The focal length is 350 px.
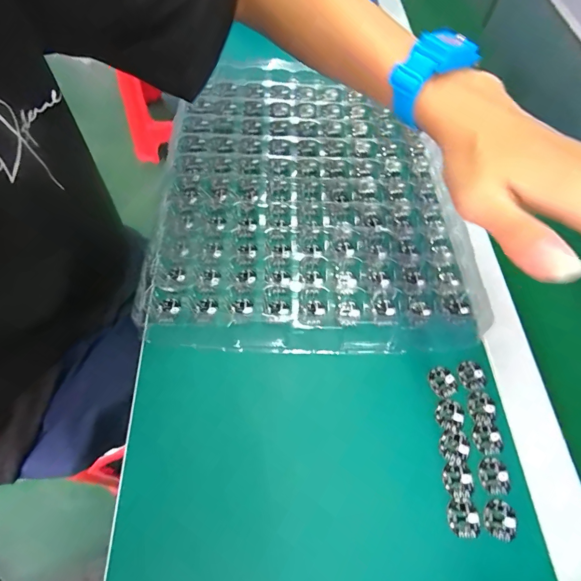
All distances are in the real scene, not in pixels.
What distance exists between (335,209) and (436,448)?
0.239 m

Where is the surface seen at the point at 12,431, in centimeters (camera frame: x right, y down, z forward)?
(-25.4, 12.9, 32.4)

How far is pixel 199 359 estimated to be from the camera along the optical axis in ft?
0.985

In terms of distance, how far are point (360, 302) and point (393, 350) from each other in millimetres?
51

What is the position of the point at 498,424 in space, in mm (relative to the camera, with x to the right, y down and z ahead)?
(165, 106, 281)

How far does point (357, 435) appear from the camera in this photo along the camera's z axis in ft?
0.926

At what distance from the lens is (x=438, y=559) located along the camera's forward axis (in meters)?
0.238

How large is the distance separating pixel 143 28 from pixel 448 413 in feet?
1.239

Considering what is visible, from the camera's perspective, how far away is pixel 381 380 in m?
0.297

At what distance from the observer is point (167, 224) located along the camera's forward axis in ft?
1.153

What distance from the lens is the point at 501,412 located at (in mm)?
287

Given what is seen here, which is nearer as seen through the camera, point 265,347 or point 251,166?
point 265,347

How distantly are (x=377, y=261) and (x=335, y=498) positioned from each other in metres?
0.203

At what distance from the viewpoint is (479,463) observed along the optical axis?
26.8 cm

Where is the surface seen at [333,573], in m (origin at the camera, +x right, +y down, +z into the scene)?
(0.029, 0.189, 0.236)

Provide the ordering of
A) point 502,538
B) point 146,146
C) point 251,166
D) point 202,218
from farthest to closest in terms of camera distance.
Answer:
point 146,146, point 251,166, point 202,218, point 502,538

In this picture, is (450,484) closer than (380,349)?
Yes

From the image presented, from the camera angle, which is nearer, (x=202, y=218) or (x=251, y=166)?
(x=202, y=218)

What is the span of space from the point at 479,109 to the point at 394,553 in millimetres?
294

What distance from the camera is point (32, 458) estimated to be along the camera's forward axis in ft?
1.090

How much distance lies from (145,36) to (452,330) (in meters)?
0.346

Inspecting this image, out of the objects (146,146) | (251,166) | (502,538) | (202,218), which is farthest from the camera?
(146,146)

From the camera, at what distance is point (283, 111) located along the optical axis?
1.437 ft
